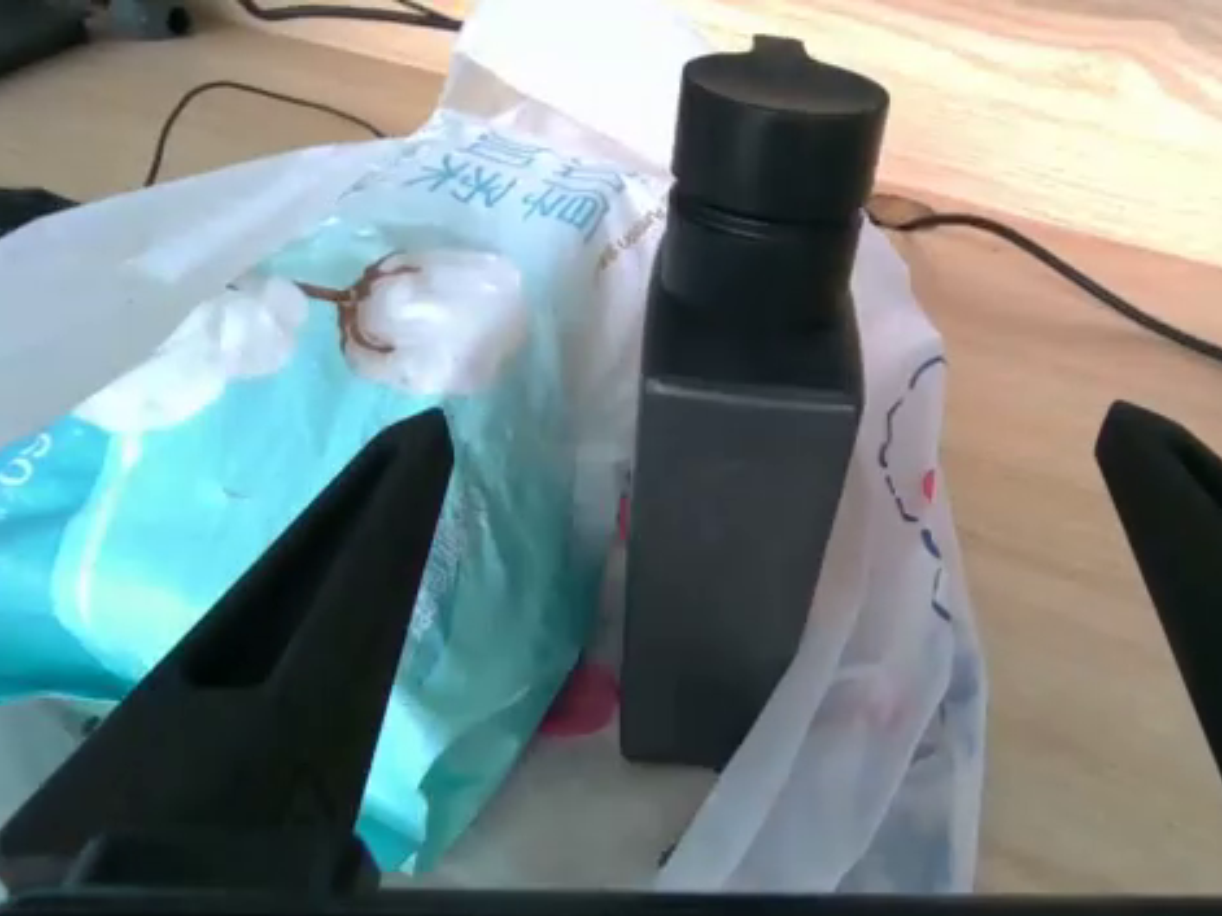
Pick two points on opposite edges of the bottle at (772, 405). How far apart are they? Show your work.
Real span ≈ 3.1 cm
Opposite edges: (638, 395), (861, 412)
Span in pixels = √((861 - 638)² + (412 - 395)²) = 224 px
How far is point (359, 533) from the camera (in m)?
0.089
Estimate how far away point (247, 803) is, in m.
0.066
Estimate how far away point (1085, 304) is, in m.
0.386
